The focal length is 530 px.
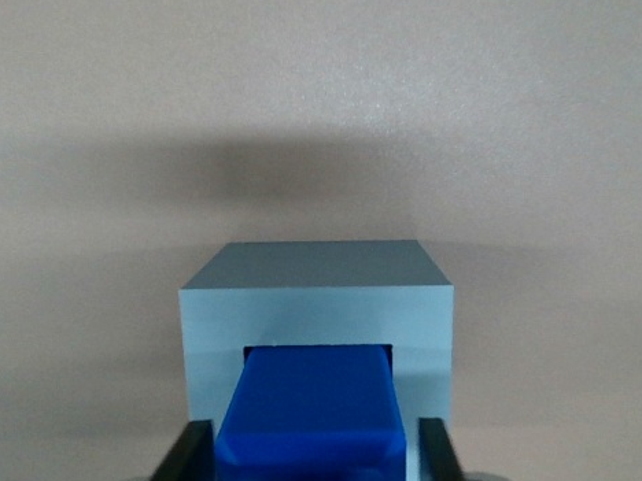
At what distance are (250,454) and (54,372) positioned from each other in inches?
7.12

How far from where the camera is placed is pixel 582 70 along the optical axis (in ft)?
0.761

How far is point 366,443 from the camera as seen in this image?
0.123 m

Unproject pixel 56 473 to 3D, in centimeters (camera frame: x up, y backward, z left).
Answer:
(-11.9, -27.3, 13.4)

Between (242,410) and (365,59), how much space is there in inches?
6.40

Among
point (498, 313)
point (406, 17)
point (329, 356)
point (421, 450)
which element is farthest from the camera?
point (498, 313)

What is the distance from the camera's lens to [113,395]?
265mm

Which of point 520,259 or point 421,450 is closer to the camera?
point 421,450

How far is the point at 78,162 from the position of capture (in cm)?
24.6

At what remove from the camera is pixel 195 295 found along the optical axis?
17.2 cm

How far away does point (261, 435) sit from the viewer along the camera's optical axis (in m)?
0.126

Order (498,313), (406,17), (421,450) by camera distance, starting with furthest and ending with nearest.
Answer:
(498,313), (406,17), (421,450)

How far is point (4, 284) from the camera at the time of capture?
257mm

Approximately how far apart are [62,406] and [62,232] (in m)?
0.088

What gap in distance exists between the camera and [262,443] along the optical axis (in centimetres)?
12.5

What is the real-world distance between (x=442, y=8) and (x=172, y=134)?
13.3 centimetres

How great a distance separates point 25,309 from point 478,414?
0.744 ft

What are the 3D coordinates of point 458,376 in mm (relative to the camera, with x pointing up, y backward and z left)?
(-67, -258, -68)

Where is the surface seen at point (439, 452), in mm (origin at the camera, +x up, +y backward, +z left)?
(-50, -121, -28)

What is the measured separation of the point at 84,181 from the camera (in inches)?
9.75

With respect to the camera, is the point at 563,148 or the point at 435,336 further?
the point at 563,148

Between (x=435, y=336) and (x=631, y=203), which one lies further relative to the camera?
(x=631, y=203)

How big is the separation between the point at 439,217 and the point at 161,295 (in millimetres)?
137
